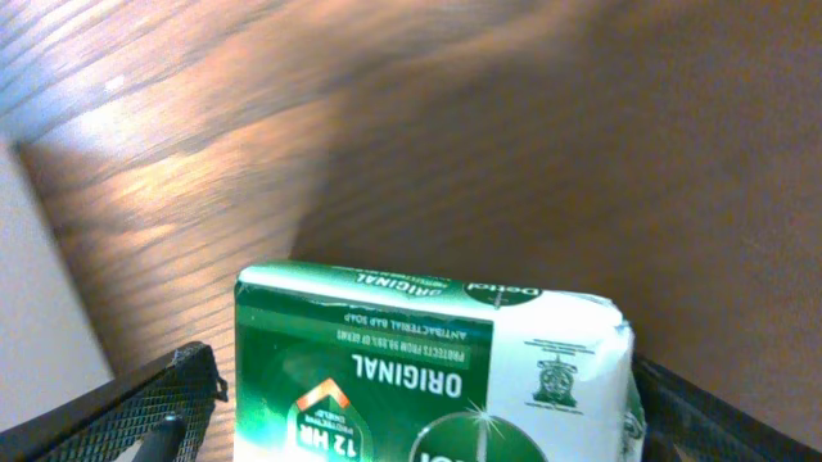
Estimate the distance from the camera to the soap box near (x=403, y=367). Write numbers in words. eighty-one millimetres
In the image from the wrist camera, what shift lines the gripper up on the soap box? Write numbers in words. zero millimetres to the left, then thirteen millimetres up
